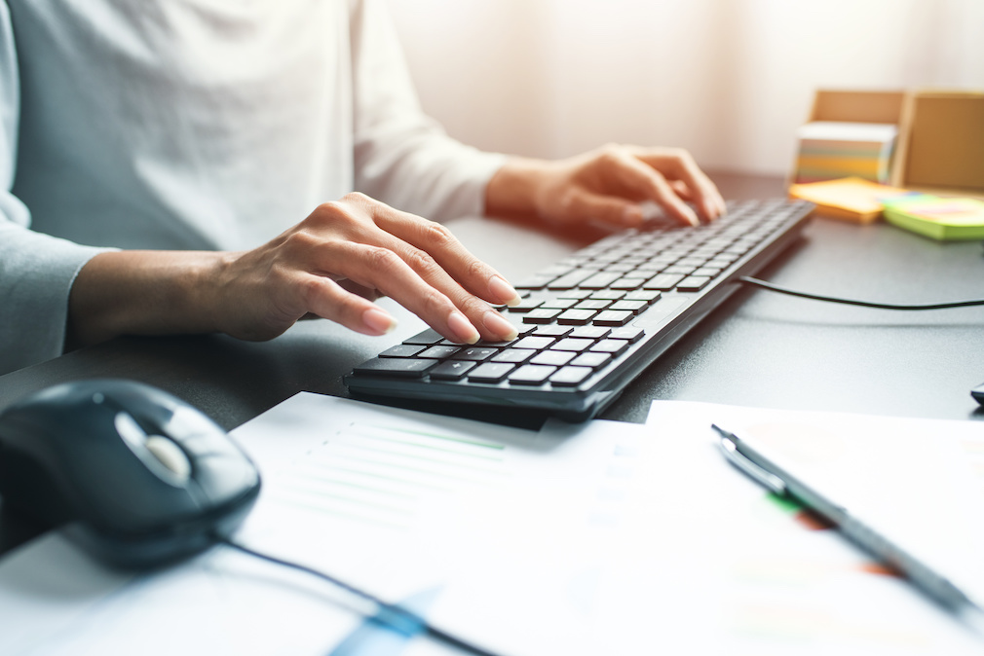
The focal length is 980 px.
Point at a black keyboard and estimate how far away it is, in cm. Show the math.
Pixel: (592, 317)
Edge pixels: (353, 392), (809, 211)
Size in pixels = √((809 - 353)² + (392 - 211)²) = 491 px
True size ≈ 26.9 cm
Distance = focal length · true size / size in pixels = 980 · 26.9 / 491 = 53.7 cm
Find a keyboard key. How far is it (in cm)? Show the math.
Pixel: (396, 367)
Edge pixels: (353, 369), (435, 365)
Size in pixels = √((435 - 353)² + (369 - 365)²) = 82 px
True size ≈ 4.2 cm
Distance = focal length · true size / size in pixels = 980 · 4.2 / 82 = 50.2 cm
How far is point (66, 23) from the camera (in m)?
0.78
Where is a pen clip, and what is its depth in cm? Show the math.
Pixel: (747, 463)
Edge pixels: (711, 427), (784, 493)
Size in pixels = √((784 - 711)² + (493 - 427)²) = 98 px
True size ≈ 4.3 cm
Distance = focal length · true size / size in pixels = 980 · 4.3 / 98 = 43.0 cm
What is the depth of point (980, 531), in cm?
38.3
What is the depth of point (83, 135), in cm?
79.2
